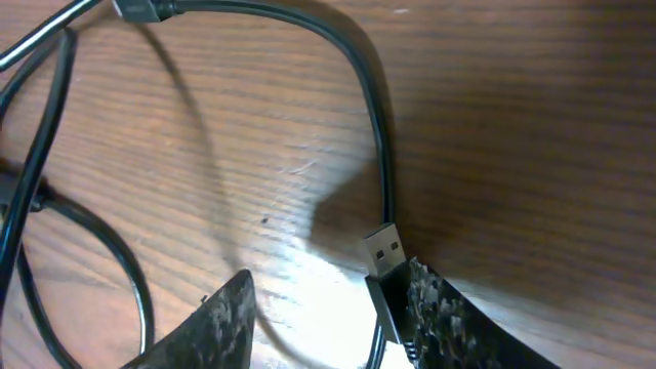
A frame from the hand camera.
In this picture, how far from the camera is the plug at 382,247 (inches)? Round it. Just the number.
4
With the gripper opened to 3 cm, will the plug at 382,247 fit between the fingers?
yes
